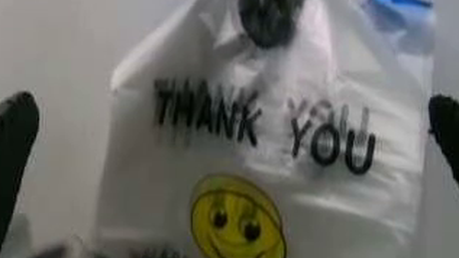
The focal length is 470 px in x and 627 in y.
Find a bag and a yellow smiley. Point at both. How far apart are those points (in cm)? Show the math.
Bag: at (262, 183), depth ≈ 45.3 cm
Yellow smiley: at (236, 226), depth ≈ 46.7 cm
Gap across the image ≈ 4.1 cm
Depth gap = 46.7 - 45.3 = 1.4 cm
Total distance = sqrt(gap across the image^2 + depth gap^2) = sqrt(4.1^2 + 1.4^2) = 4.3 cm
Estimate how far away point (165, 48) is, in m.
0.483
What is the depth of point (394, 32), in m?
0.437
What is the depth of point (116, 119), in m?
0.467
